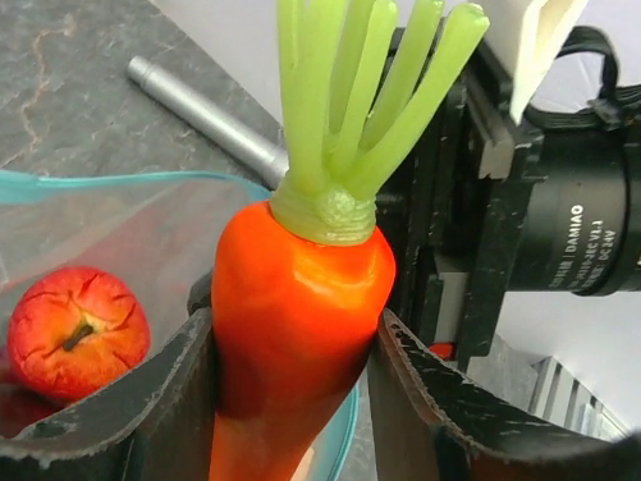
(1) What's the straight distance from the red apple at (79,329) over to the orange carrot at (302,278)? Round it.
Solution: 18 centimeters.
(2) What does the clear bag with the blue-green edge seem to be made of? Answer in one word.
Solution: Plastic
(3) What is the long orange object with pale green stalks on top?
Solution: It is a carrot, which looks like a toy or artificial one.
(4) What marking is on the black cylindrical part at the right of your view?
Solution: It has white printed text that includes the word DAMIAO.
(5) If you measured from the camera, how much farther would the red apple at (79,329) be than the surface at (410,82)? Round it.
Solution: 15 centimeters.
(6) What's the distance from my viewpoint to the surface at (612,242)? Round it.
Solution: 16 centimeters.
